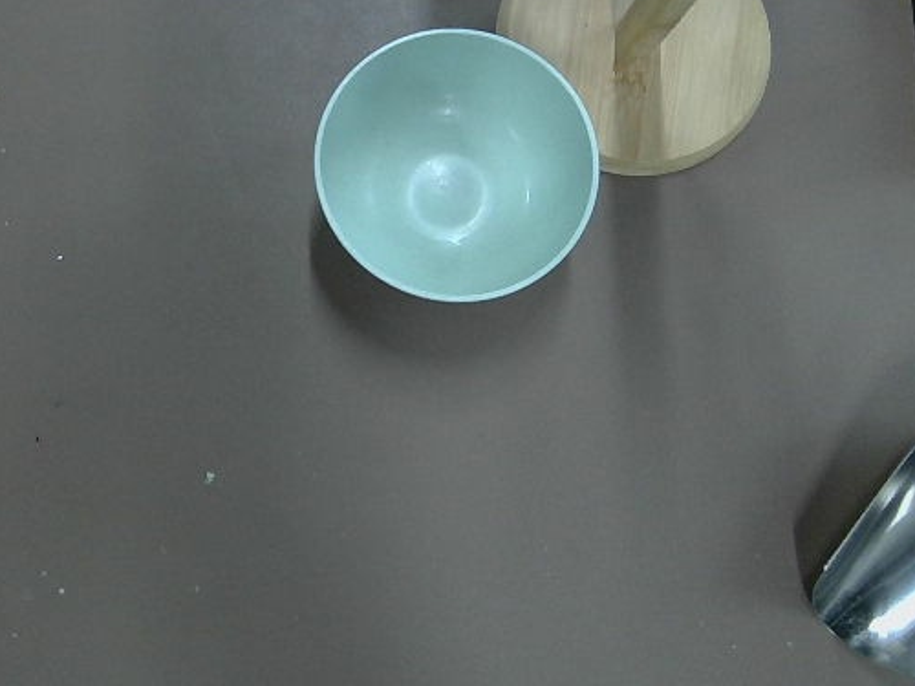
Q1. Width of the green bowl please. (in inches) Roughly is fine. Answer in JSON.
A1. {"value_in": 5}

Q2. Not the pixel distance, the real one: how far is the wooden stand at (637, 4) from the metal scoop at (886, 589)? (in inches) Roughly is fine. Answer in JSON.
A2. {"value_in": 12}

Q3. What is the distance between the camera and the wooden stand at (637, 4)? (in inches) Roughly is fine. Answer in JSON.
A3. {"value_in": 17}

